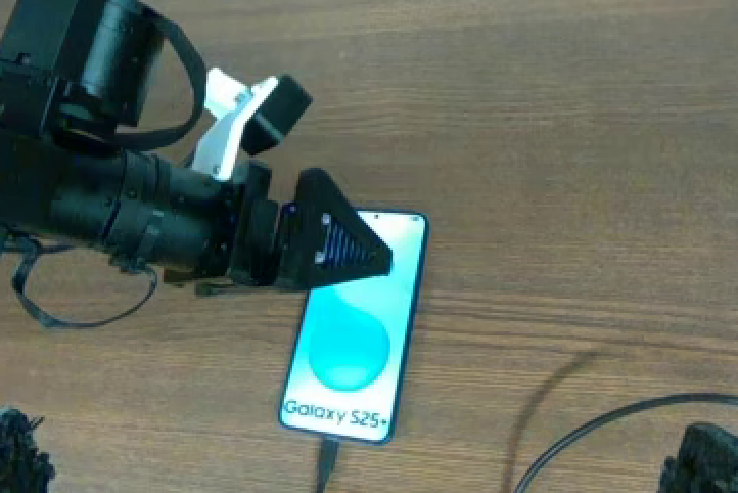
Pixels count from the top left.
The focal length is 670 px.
Along where the gripper points, the separation between its tips and the phone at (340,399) is 26.3 cm.
Centering the tool tip on the phone calls for a sideways translation of 1.4 cm to the left.
